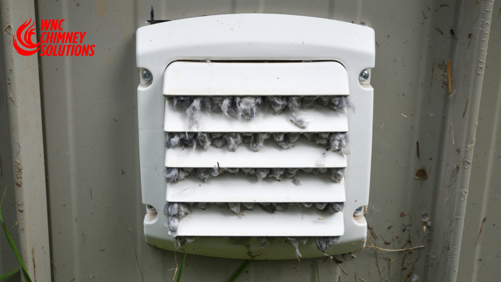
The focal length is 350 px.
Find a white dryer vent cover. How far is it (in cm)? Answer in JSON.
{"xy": [255, 134], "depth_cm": 27.7}
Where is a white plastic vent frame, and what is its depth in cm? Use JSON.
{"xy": [254, 48], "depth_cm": 27.5}
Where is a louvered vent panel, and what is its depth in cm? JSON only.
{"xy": [261, 157], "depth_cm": 27.0}
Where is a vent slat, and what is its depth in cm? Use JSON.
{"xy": [255, 78], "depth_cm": 26.1}
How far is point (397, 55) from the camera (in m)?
0.319
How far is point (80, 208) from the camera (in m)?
0.350
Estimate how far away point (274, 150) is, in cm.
27.4
